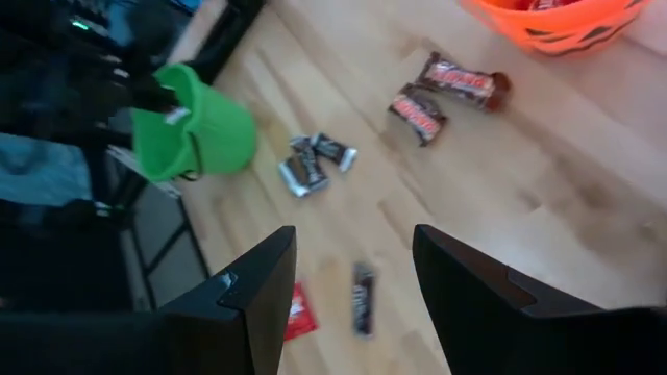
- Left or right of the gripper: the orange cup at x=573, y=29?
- right
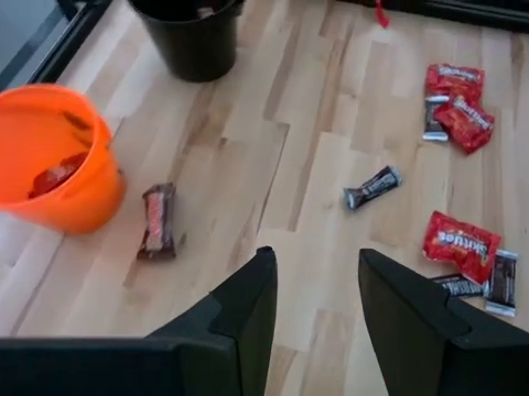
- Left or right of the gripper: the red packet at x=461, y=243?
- right
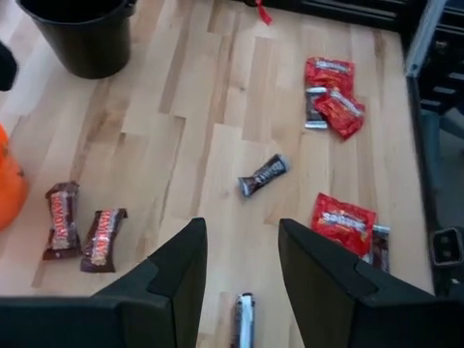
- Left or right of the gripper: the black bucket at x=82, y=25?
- left
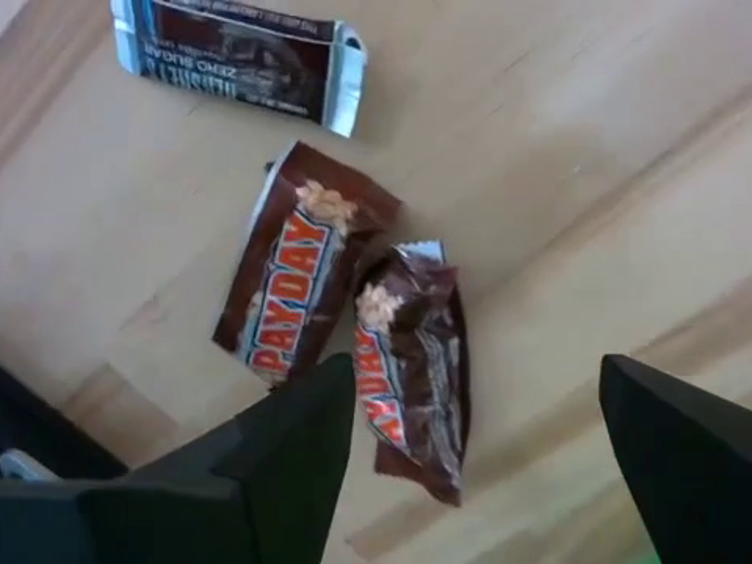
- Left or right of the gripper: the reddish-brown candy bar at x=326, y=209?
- left
